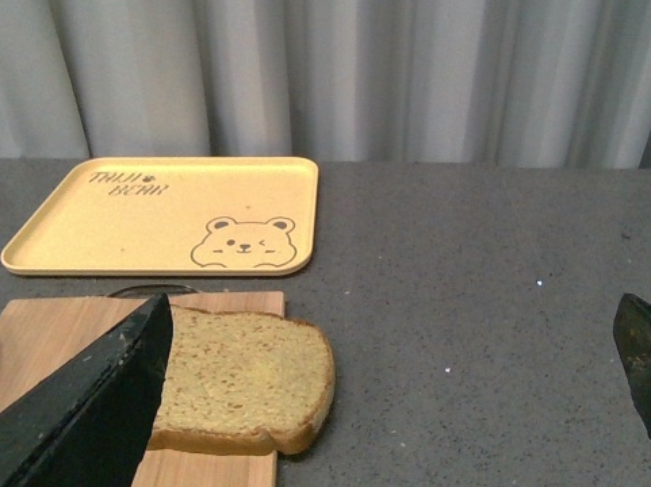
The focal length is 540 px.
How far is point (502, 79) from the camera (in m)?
0.707
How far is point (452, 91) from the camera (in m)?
0.684
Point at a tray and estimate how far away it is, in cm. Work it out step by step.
Pixel: (125, 214)
Edges: (33, 216), (314, 216)
Apparent size = 314 − 33 = 281 px
Actual size ≈ 31.2 cm
Depth = focal length × actual size / apparent size = 540 × 31.2 / 281 = 60.0 cm
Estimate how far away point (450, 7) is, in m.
0.634
